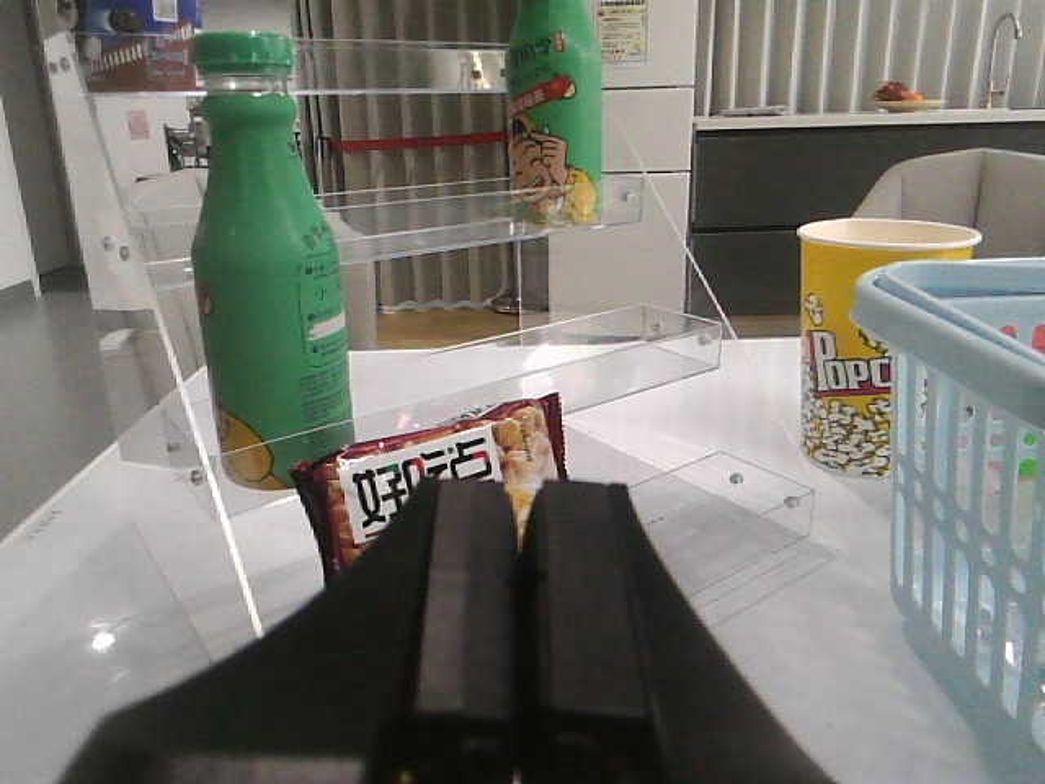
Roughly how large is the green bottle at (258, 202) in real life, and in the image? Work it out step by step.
Physical span: about 18.7 cm
Edge pixels: (236, 33), (292, 463)
Span in the image = sqrt((292 - 236)^2 + (463 - 33)^2) = 434 px
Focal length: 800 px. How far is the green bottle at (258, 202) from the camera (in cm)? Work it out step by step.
Distance = focal length * physical span / span in the image = 800 * 18.7 / 434 = 34.5 cm
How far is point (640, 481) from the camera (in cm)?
60.5
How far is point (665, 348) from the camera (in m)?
0.522
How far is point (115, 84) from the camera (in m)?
0.438
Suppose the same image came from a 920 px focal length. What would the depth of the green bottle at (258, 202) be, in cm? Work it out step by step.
Distance = focal length * physical span / span in the image = 920 * 18.7 / 434 = 39.6 cm
